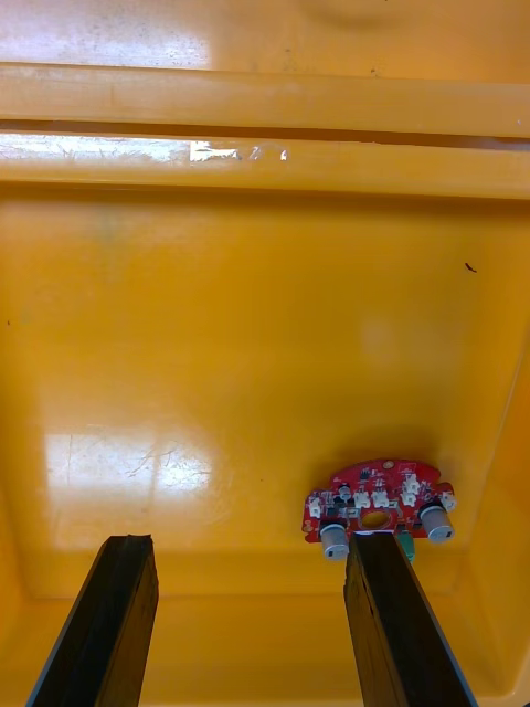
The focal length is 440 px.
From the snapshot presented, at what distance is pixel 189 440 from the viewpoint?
9.88 inches

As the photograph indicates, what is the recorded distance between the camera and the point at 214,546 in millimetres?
281

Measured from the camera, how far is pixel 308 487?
267mm

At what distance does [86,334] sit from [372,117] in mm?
166

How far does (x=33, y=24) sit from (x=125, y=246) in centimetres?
9.5

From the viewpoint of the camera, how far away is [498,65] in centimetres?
18.9

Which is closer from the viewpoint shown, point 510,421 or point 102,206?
point 102,206

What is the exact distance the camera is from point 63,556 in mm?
279

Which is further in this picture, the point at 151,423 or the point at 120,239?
the point at 151,423

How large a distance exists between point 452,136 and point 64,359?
20.2cm

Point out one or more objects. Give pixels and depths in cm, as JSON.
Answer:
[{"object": "circuit board", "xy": [379, 510], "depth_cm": 25.9}]

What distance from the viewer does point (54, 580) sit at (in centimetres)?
28.6

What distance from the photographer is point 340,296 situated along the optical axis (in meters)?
0.223

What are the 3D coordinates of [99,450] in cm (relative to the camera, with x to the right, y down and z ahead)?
(-9.0, 6.2, 25.1)

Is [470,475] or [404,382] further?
[470,475]

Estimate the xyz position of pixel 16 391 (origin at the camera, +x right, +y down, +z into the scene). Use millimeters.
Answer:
(-130, 27, 235)

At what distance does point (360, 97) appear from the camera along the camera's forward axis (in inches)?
5.34

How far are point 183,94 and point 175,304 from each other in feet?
0.348
